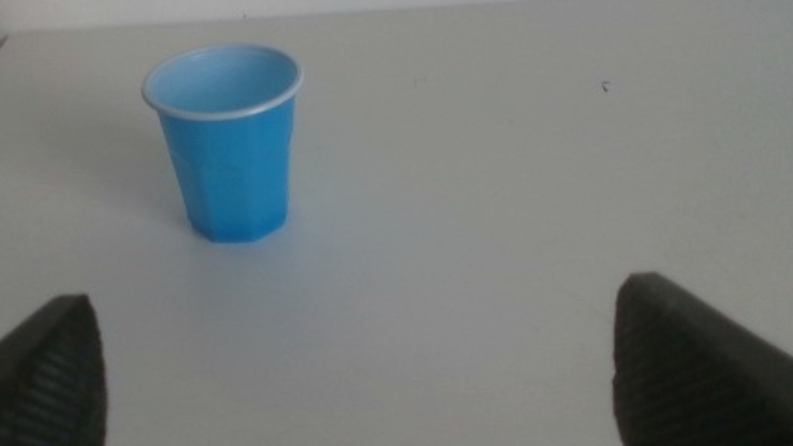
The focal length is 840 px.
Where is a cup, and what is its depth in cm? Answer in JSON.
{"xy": [220, 91], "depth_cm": 41.0}
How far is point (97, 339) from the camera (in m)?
0.118
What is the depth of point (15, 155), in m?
0.497
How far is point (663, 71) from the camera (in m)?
0.560
